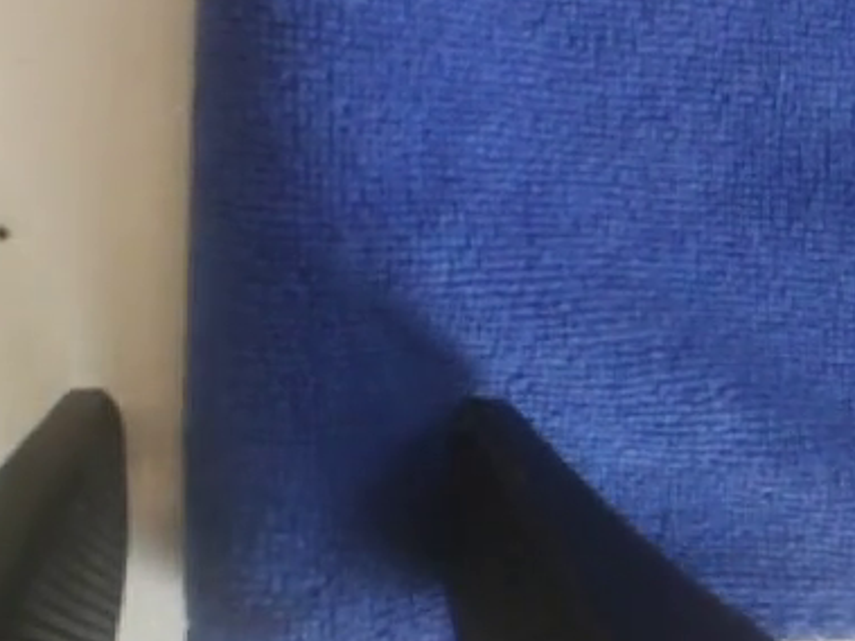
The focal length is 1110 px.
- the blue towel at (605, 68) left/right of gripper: right
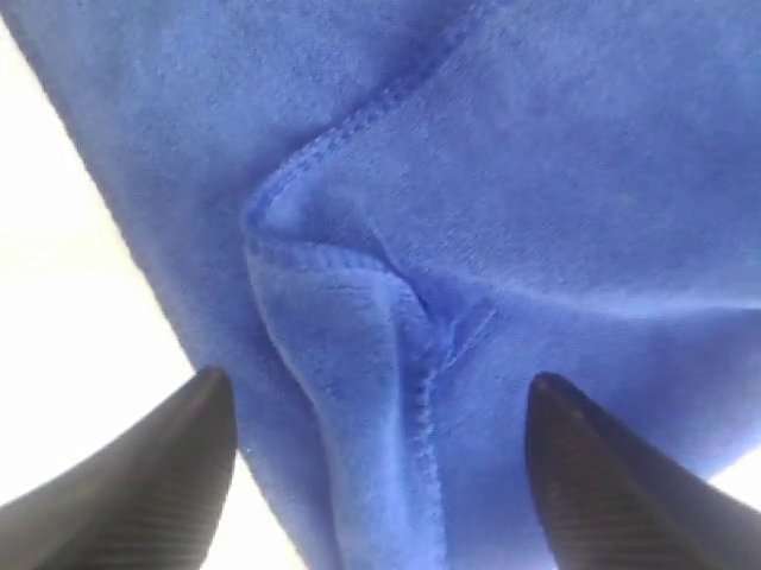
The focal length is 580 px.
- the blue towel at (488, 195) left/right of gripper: right
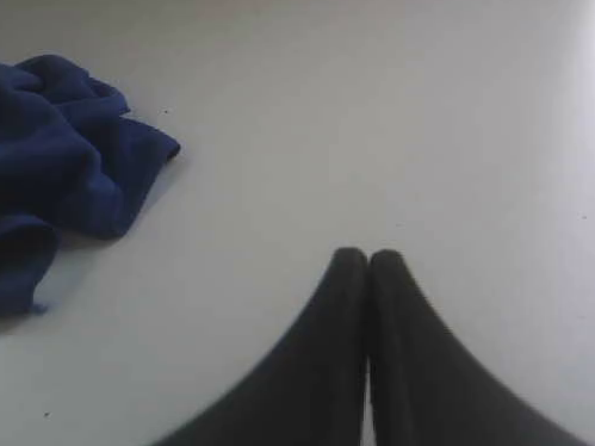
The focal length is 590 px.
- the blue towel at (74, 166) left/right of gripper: left
